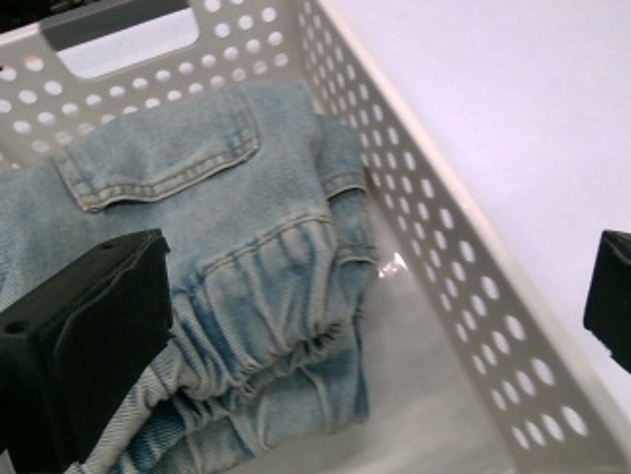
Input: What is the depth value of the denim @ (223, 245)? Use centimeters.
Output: 18.4 cm
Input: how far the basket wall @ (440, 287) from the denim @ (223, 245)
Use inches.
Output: 3.8 in
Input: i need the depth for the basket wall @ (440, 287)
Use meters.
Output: 0.187 m
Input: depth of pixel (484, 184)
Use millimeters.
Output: 241 mm
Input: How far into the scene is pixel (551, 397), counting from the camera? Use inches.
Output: 5.0 in
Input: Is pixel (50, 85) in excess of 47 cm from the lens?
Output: No
